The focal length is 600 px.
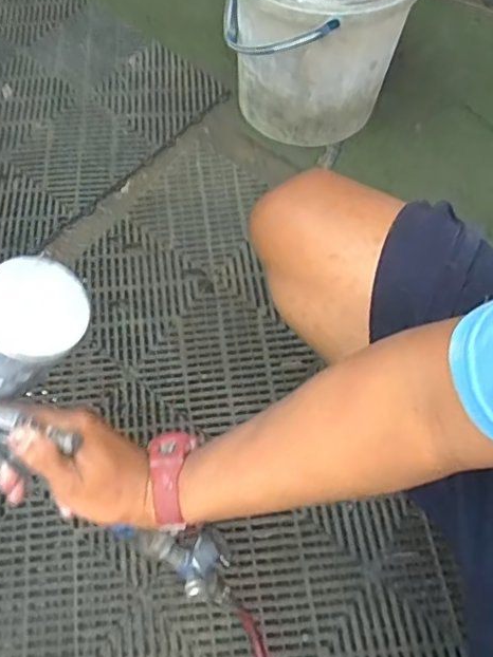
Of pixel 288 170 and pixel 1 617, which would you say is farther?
pixel 288 170

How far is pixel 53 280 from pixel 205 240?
54.7 cm

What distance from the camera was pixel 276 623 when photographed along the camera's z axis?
2.504 feet

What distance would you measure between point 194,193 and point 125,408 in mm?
385

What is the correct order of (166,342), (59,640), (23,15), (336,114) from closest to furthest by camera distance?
(59,640) < (166,342) < (336,114) < (23,15)

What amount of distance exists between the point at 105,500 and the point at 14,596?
0.396 metres

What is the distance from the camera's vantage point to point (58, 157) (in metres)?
1.022

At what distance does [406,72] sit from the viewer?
1084 millimetres

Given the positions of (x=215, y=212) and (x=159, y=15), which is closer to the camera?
(x=215, y=212)

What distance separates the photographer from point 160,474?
48.5cm

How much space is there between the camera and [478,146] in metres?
1.060

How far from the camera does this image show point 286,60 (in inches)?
34.64

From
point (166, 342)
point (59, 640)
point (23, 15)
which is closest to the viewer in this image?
point (59, 640)

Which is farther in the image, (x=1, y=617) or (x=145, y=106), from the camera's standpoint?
(x=145, y=106)

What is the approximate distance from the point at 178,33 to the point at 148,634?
108.2 centimetres

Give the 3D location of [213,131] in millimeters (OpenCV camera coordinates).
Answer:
(-62, -363, 1055)

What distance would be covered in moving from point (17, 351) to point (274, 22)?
25.83 inches

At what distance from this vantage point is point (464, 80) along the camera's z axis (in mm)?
1115

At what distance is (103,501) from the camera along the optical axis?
467 mm

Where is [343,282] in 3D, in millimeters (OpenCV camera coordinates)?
(85, -44, 554)

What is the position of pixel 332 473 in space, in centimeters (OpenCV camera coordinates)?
(5.5, 9.4, 42.4)

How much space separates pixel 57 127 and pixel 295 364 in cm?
61.9

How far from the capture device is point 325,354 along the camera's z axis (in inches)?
23.70
